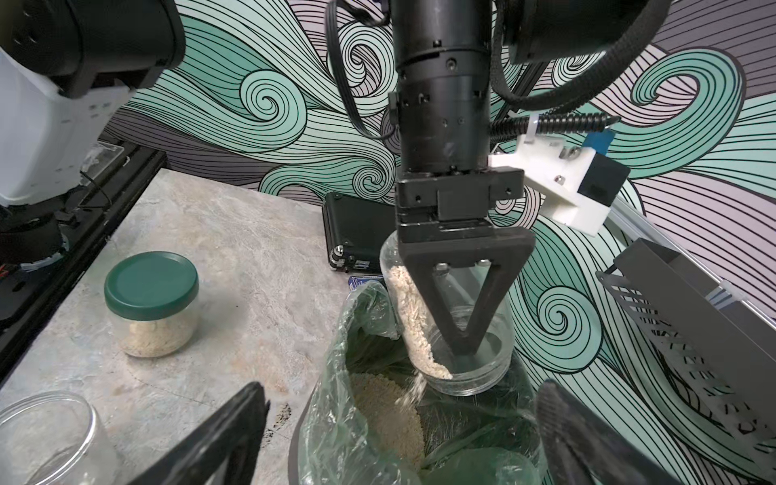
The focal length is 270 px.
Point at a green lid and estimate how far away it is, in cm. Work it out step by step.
Position in the image: (152, 283)
Endpoints: (147, 252), (155, 319)
Size in the image = √((155 - 147)² + (319 - 252)²) = 67 px
Actual size ≈ 7.9 cm
Distance = focal length · actual size / size in the image = 270 · 7.9 / 67 = 31.8 cm
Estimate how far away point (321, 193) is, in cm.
75.4
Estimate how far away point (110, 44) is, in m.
0.167
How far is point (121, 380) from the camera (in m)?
0.329
